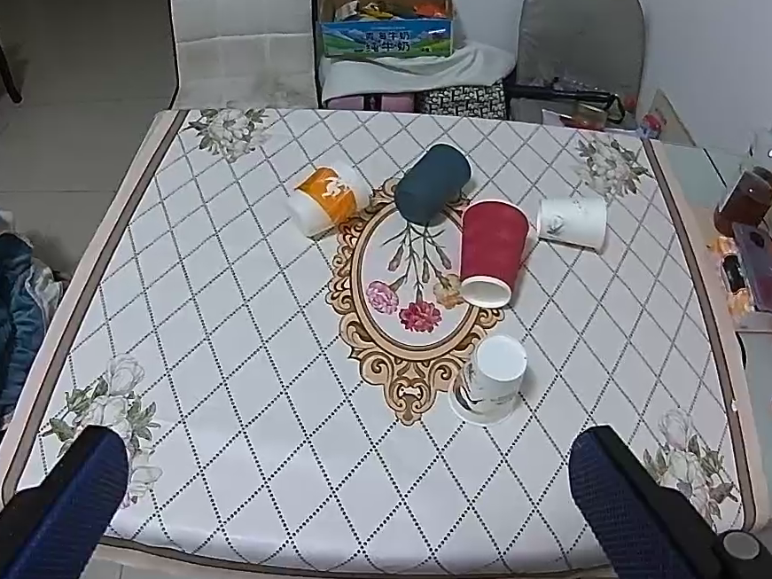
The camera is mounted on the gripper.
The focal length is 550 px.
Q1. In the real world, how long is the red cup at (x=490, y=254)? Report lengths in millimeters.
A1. 137 mm

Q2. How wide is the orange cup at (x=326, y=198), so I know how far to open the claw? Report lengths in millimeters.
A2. 105 mm

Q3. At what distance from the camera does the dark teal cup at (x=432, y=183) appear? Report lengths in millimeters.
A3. 717 mm

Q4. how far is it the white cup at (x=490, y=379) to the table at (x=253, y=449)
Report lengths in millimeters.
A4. 253 mm

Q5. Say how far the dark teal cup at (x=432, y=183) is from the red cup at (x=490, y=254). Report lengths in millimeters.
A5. 140 mm

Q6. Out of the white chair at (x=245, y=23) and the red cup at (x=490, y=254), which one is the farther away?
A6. the white chair

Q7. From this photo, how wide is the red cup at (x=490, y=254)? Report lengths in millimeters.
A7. 80 mm

